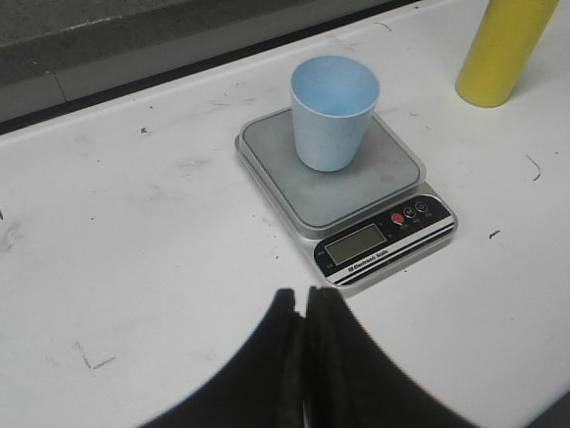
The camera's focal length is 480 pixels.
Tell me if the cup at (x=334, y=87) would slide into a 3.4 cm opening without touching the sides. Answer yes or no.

No.

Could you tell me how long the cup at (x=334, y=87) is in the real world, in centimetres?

9.8 cm.

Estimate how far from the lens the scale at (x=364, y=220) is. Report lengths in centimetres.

43.7 cm.

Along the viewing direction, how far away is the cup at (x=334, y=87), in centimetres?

43.3 cm.

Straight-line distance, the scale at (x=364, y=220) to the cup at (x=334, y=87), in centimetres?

12.2 cm.

